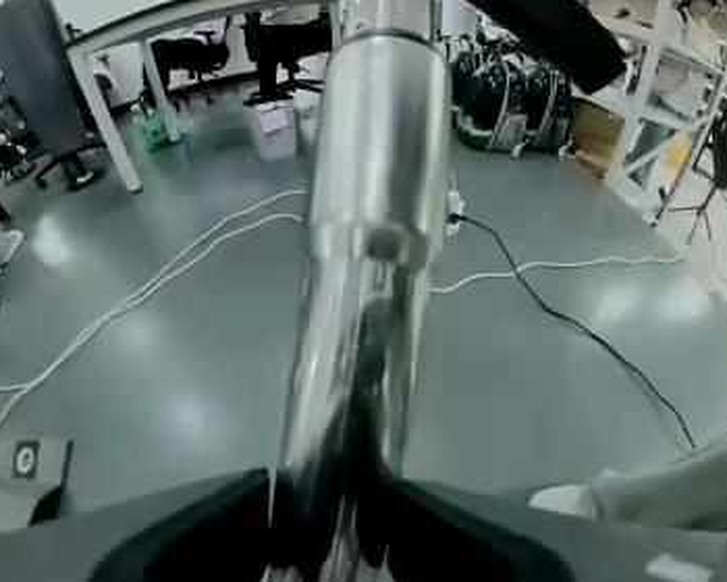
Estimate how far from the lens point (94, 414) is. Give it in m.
approx. 0.547 m

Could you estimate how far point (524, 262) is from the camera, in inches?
approx. 35.5 in

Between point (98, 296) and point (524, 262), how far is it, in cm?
approx. 133.9 cm

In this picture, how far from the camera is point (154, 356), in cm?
approx. 66.7 cm

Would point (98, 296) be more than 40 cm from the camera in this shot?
yes

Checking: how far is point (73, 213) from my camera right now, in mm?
approx. 1243 mm

